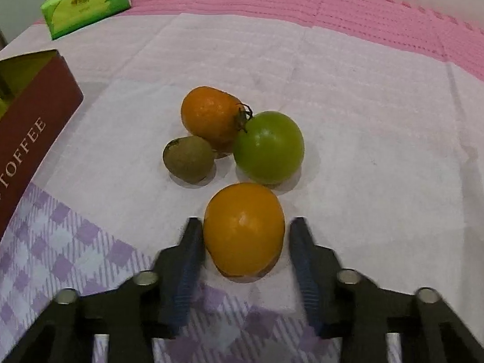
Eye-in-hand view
Q: Tell me the width of the brown kiwi in the real world. Use a full sentence.
A: Measured across, the brown kiwi comes to 29 millimeters.
Q: Taking depth into account, what's the distance between the green tomato near (268,147) and the loose orange near (243,244)? Use a full sentence.
A: Measured in 3D, the distance from the green tomato to the loose orange is 46 millimeters.
Q: What's nearer the camera in this picture, the tangerine or the green tissue pack? Use a full sentence.
A: Between the tangerine and the green tissue pack, the one that comes first in depth is the tangerine.
